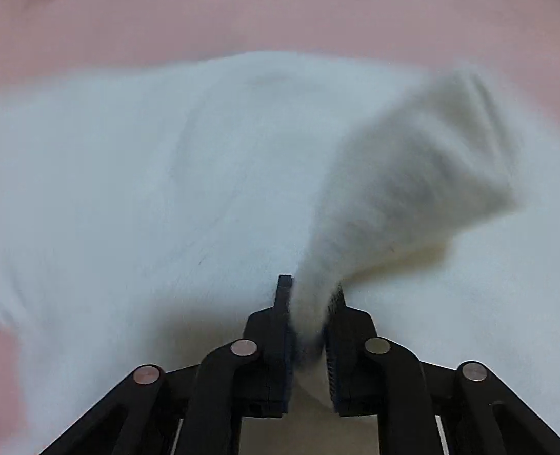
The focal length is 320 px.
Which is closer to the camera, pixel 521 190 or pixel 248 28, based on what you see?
pixel 521 190

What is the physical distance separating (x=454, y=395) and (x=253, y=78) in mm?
178

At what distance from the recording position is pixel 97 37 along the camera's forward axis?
0.674ft

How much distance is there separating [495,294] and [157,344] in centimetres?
14.7

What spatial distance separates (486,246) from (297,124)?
11.3 cm

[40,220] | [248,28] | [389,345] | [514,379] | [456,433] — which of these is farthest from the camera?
[248,28]

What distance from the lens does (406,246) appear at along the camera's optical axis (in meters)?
0.126

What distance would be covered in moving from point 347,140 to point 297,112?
0.031 m

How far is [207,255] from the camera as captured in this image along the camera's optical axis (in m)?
0.125

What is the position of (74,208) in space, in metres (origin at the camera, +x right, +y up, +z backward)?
(-0.105, 0.008, -0.136)

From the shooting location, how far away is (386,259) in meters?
0.126

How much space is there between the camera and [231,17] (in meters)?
0.213

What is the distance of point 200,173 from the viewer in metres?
0.141

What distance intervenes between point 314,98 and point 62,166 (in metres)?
0.149

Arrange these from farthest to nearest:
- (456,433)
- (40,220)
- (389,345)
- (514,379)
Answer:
(40,220)
(514,379)
(389,345)
(456,433)

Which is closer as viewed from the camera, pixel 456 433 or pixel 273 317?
pixel 456 433

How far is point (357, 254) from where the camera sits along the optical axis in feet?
0.398

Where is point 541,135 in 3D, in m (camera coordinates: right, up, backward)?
(0.190, 0.065, -0.165)

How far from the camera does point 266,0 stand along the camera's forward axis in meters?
0.227

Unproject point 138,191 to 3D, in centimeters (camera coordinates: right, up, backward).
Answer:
(-6.7, 1.6, -13.8)

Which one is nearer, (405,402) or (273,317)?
(405,402)

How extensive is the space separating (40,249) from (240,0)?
0.250 metres

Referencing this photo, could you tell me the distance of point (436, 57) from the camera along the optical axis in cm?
20.1
